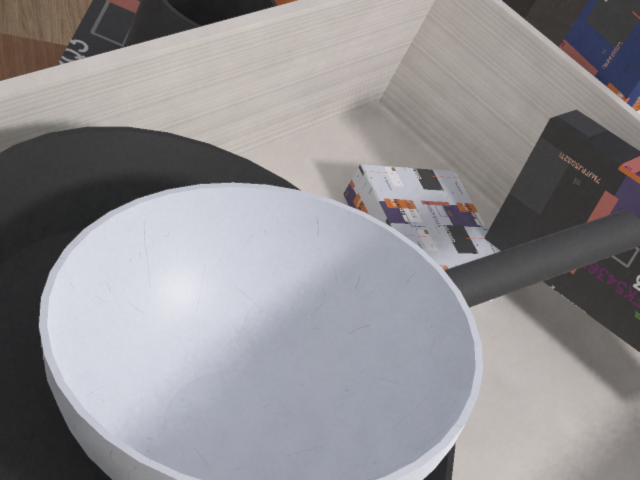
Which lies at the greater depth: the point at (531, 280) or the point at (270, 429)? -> The point at (531, 280).
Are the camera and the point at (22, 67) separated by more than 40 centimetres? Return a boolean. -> True
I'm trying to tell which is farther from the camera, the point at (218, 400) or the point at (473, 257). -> The point at (473, 257).
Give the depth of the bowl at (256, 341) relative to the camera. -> 56.6 centimetres.
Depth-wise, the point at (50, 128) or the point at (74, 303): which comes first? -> The point at (74, 303).
